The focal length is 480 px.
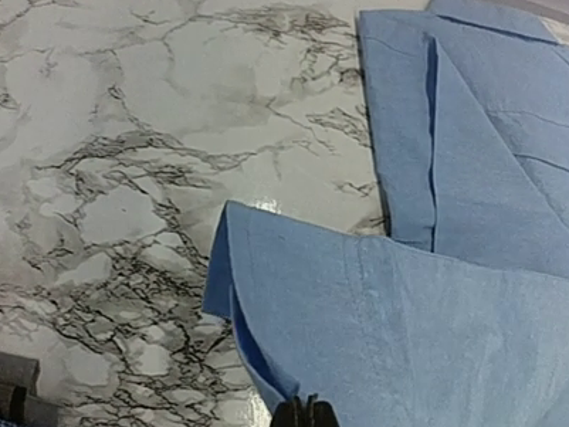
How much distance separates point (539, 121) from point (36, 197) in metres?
0.420

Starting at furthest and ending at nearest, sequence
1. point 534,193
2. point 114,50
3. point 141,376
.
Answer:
point 534,193 → point 114,50 → point 141,376

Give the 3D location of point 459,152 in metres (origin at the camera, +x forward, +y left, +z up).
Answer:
(0.364, -0.140, 0.048)

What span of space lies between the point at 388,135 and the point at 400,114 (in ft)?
0.072

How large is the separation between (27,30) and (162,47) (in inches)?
4.62

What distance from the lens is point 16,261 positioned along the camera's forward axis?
0.292 meters

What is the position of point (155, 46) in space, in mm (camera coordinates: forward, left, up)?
(349, 102, 129)

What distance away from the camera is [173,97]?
34.2cm

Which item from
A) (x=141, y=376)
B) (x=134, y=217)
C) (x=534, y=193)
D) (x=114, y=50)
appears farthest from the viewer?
(x=534, y=193)

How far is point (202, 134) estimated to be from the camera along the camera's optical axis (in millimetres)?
339

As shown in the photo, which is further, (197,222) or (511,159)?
(511,159)

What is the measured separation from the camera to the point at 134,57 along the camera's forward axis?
34.3 centimetres

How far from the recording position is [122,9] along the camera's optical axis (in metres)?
0.352

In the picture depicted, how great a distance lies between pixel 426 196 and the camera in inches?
13.83

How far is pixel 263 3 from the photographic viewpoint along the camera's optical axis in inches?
14.85

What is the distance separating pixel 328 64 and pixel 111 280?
0.234 m

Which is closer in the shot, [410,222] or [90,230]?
[90,230]

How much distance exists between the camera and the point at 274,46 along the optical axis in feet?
1.209

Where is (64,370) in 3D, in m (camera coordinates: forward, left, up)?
(0.282, 0.144, -0.105)

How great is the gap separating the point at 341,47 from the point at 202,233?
19.2 centimetres

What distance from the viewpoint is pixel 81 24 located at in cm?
34.2

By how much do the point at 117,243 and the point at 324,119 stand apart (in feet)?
0.583

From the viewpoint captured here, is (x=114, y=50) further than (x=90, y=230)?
Yes
